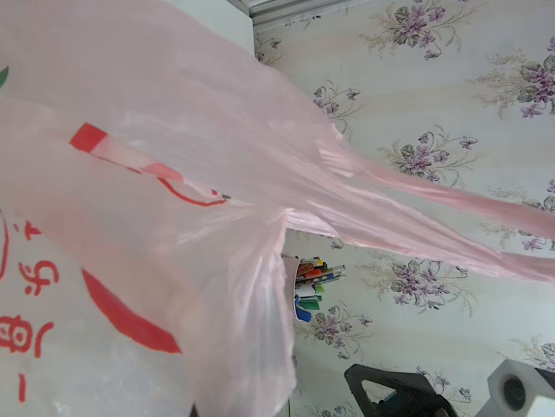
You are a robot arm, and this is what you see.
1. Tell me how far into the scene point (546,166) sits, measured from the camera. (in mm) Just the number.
643
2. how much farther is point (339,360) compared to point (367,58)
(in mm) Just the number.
136
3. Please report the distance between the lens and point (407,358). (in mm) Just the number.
778
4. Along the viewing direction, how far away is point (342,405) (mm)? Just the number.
840
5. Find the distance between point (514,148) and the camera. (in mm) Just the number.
652
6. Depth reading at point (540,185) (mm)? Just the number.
651
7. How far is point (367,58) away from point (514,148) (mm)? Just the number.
290
